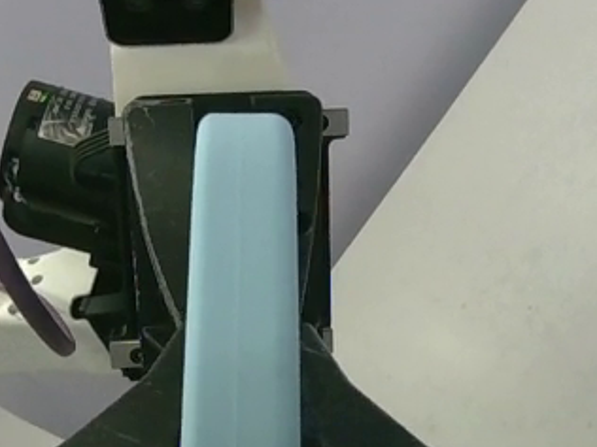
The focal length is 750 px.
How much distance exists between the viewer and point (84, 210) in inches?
12.46

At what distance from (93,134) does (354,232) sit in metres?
0.653

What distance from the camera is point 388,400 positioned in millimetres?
688

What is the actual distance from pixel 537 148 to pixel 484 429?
294 millimetres

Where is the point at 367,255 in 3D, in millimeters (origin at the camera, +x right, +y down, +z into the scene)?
(77, 37, 850)

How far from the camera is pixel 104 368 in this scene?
382 mm

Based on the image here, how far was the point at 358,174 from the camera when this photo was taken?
36.45 inches

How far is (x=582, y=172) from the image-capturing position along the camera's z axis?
673 mm

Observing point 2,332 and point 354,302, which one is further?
point 354,302

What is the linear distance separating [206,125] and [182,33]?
0.162 m

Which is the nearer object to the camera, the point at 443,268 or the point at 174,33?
the point at 174,33

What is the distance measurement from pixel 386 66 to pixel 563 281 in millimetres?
392

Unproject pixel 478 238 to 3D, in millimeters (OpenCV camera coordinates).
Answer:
(173, 15, 726)

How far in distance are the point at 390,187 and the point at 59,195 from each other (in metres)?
0.673

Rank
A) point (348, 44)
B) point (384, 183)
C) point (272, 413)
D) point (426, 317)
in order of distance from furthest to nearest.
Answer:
point (384, 183)
point (348, 44)
point (426, 317)
point (272, 413)

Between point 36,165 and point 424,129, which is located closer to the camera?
point 36,165

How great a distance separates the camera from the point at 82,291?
372mm

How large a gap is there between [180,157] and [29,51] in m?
0.587

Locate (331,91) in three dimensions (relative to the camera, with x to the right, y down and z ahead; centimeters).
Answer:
(3.8, -15.6, 88.7)

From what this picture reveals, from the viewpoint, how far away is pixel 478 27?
947mm

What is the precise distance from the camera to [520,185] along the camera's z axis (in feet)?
2.376

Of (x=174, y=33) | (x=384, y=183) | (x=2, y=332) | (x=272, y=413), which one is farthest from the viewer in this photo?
(x=384, y=183)

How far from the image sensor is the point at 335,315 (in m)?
0.829
